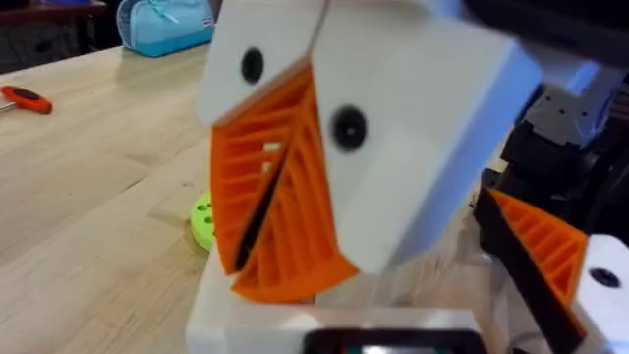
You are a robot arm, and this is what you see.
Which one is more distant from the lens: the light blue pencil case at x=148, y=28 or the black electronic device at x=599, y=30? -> The light blue pencil case is more distant.
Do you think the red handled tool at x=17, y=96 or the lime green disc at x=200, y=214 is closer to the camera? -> It looks like the lime green disc is nearer.
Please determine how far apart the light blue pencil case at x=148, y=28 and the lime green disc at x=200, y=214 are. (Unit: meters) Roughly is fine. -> Straight line: 0.48 meters.
